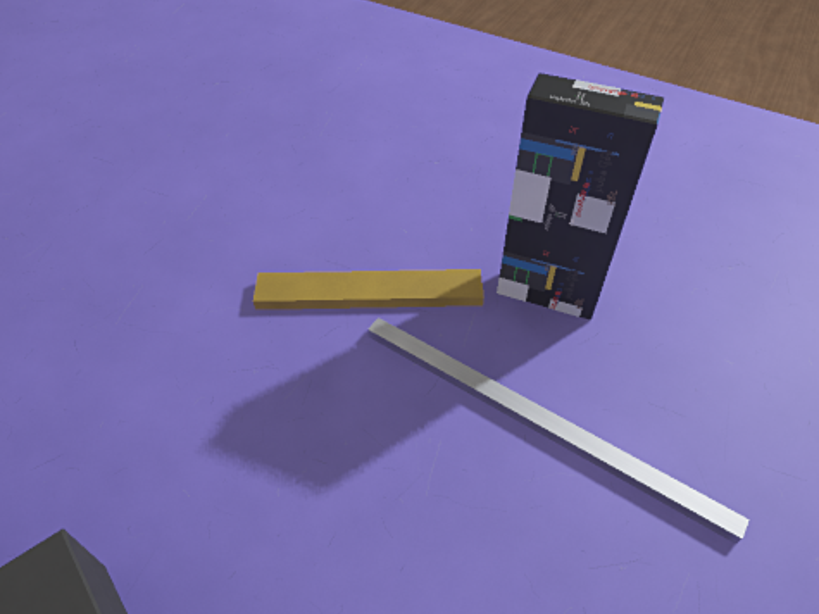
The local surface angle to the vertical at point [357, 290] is 88 deg.
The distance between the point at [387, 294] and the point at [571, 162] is 10.8cm.
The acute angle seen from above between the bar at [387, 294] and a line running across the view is 1 deg.
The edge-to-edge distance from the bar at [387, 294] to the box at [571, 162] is 0.7cm.
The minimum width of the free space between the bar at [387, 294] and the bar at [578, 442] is 1.1cm.
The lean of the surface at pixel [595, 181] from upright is 0 deg.
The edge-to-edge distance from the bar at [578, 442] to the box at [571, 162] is 4.8cm.
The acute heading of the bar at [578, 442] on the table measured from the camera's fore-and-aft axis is 56 deg.
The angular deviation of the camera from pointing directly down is 39 deg.
